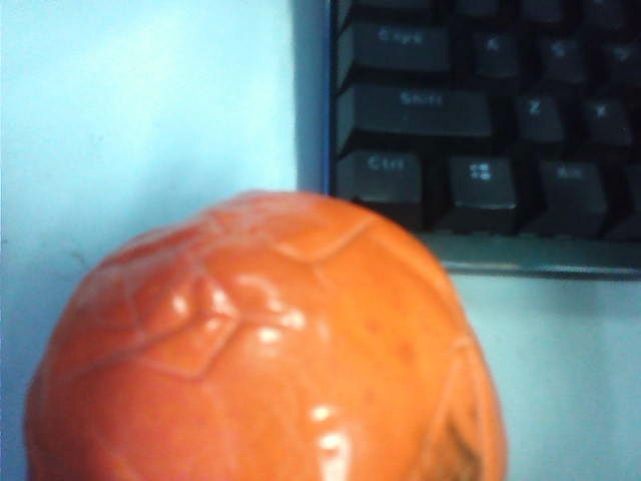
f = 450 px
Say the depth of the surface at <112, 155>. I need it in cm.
13.9 cm

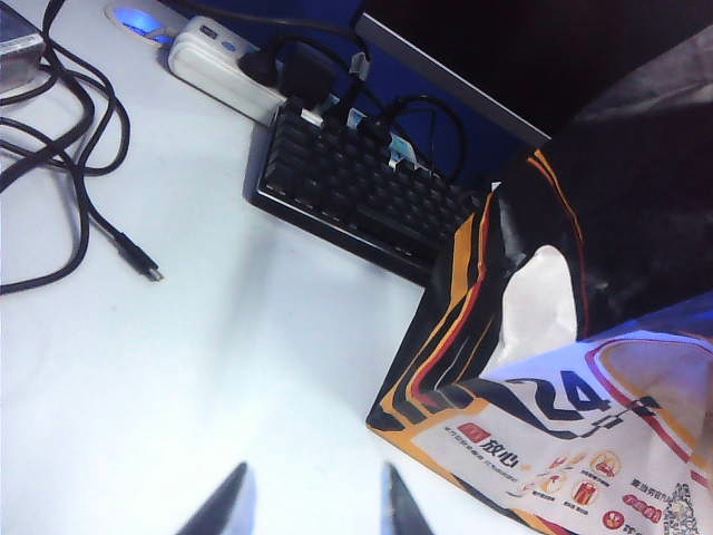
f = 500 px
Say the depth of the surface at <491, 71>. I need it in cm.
43.2 cm

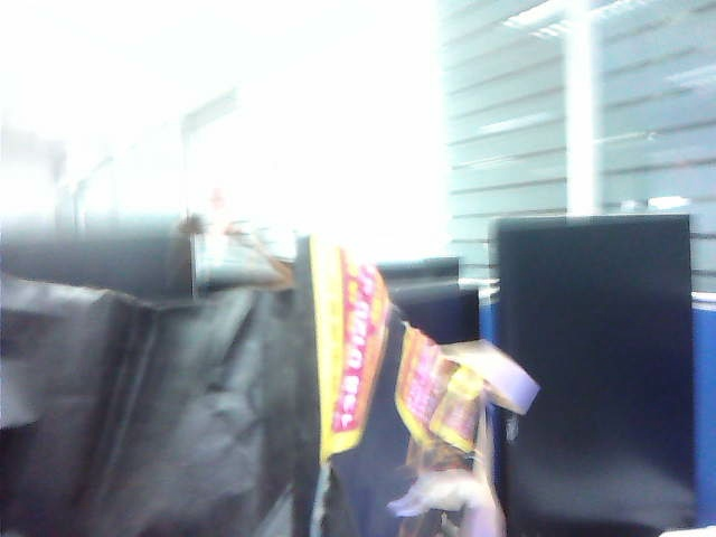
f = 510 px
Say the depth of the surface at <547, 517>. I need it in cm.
67.1 cm

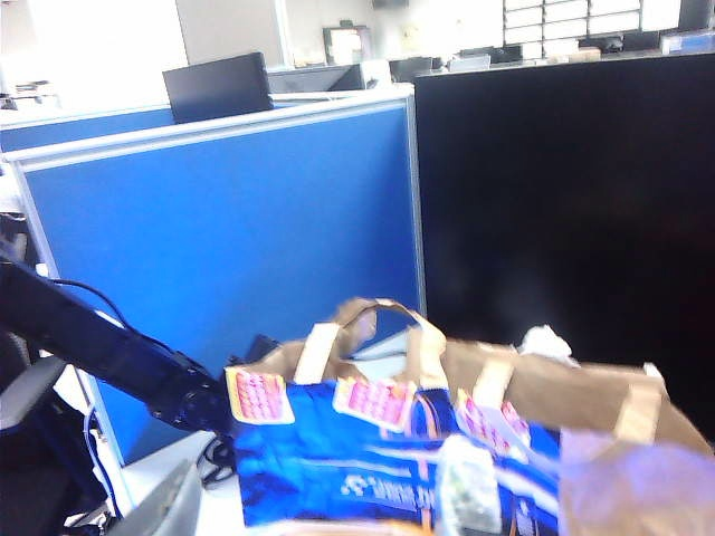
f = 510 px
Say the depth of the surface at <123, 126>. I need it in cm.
164.8 cm

